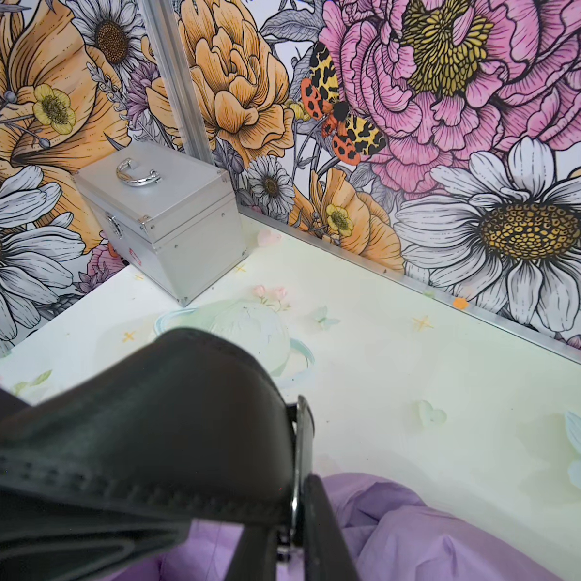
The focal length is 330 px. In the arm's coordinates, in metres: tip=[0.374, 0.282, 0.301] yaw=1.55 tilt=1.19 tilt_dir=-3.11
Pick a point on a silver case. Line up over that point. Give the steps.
Silver case: pixel (170, 224)
Going straight down, the gripper lands at: (292, 489)
Gap right in the image ≈ -0.196 m
Gap up in the image ≈ 0.361 m
Image right, in the arm's axes = (cos(yaw), sin(yaw)) = (cos(1.55), sin(1.55)) = (0.021, 1.000)
Image up, in the arm's axes = (-sin(yaw), cos(yaw)) = (-1.000, 0.021)
Move = gap right × image right + gap up × image up = -0.196 × (0.021, 1.000) + 0.361 × (-1.000, 0.021) = (-0.365, -0.188) m
Goal = tip + move = (0.374, 0.282) + (-0.365, -0.188) = (0.009, 0.094) m
Distance to move = √((-0.365)² + (-0.188)²) = 0.411 m
Lined up before moving (within 0.02 m)? 0.411 ≥ 0.02, so no
